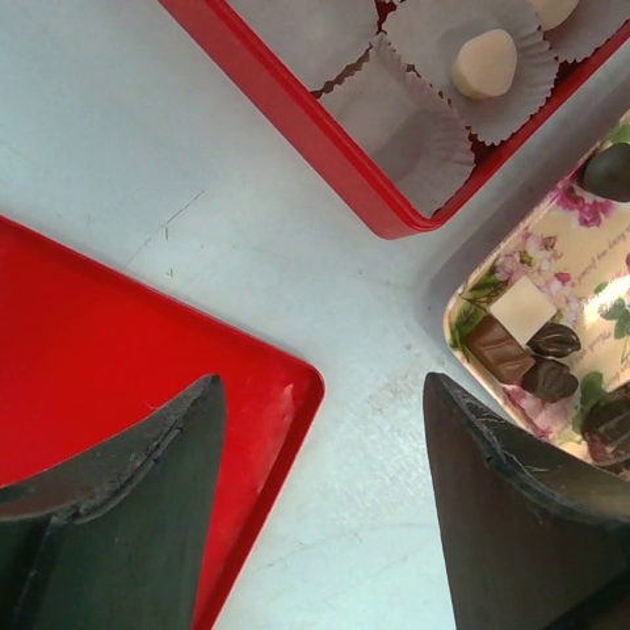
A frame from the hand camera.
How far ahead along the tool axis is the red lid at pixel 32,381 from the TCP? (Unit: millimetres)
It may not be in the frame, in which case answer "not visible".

69mm

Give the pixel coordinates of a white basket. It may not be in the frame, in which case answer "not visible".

not visible

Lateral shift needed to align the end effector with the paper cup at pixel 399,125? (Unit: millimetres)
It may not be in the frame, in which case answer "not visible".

right 40mm

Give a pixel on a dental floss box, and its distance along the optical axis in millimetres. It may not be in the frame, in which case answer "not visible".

not visible

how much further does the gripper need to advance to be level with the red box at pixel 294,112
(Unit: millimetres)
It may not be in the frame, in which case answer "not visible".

144mm

